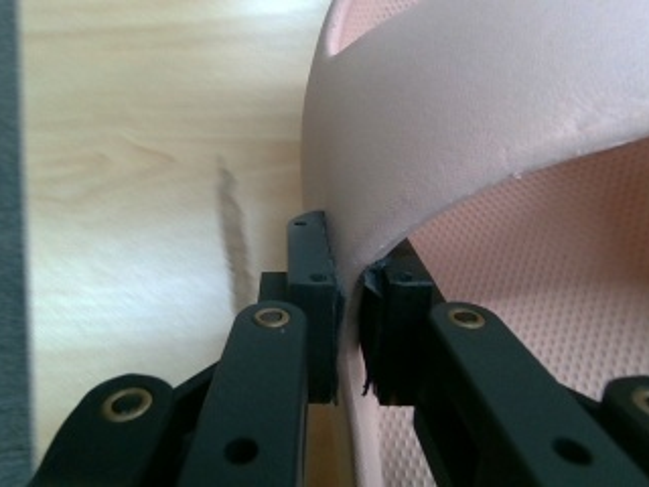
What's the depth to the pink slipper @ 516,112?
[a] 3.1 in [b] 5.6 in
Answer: a
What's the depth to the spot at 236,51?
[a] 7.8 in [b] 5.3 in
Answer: a
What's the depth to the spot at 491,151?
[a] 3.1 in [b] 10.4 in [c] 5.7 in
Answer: a
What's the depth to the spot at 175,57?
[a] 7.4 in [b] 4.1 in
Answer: a
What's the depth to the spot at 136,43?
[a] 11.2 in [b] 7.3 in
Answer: b
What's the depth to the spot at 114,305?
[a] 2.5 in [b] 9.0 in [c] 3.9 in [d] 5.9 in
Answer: d
